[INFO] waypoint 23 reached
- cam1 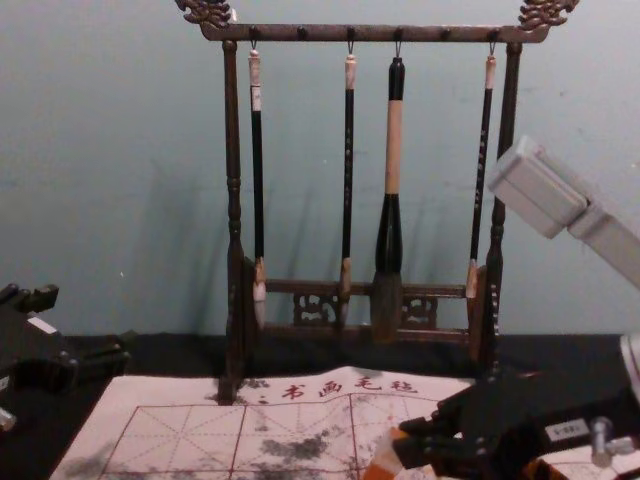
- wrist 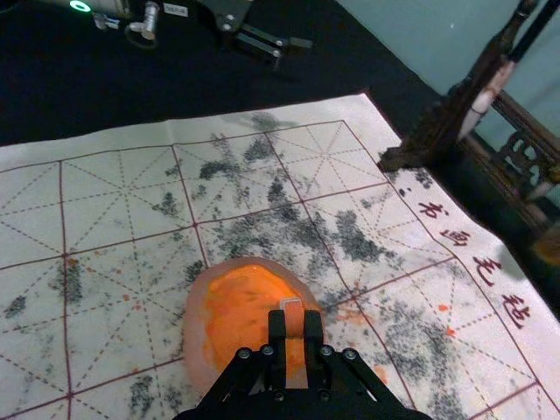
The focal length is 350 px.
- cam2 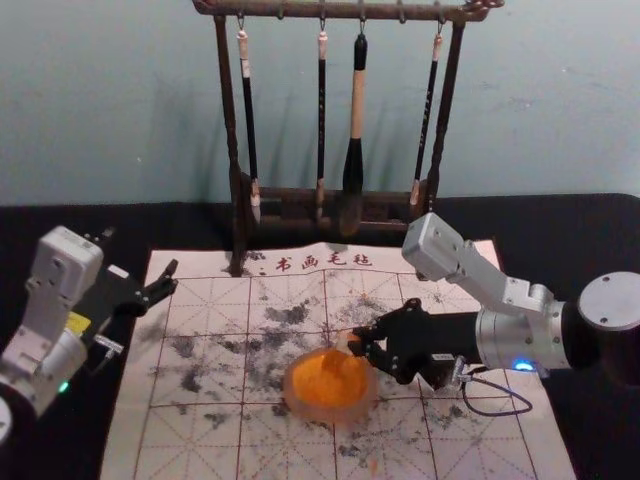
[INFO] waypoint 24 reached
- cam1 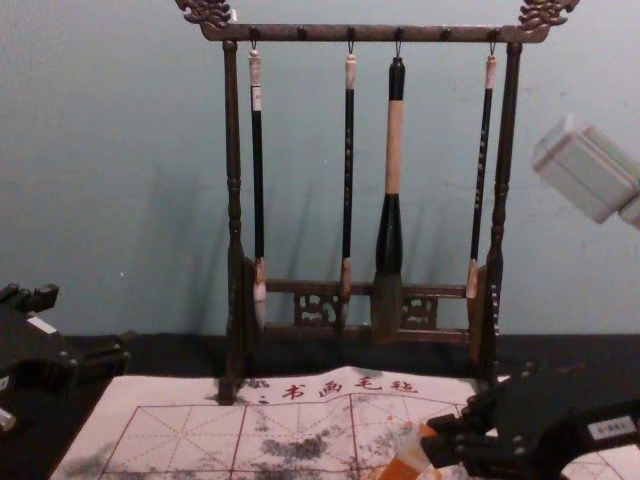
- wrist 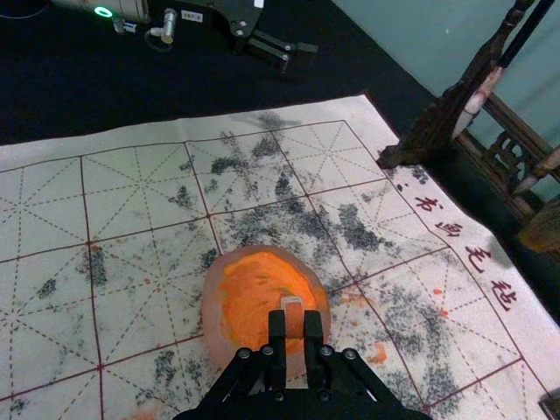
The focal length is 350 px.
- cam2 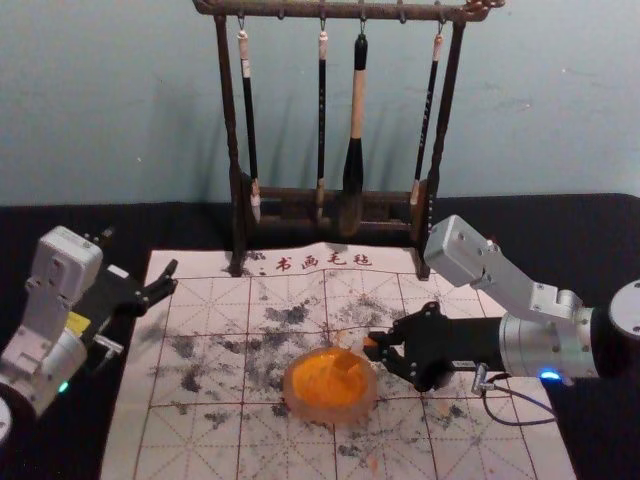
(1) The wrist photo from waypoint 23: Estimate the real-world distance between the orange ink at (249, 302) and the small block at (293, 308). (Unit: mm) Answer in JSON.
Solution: {"estimate_mm": 87}
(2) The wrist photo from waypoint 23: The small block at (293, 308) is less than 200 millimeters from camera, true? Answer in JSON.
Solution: {"estimate": true}
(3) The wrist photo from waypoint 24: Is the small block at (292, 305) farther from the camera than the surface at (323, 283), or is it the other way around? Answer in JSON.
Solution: {"estimate": "surface at (323, 283)"}
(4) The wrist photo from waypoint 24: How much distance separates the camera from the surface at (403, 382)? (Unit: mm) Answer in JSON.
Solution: {"estimate_mm": 239}
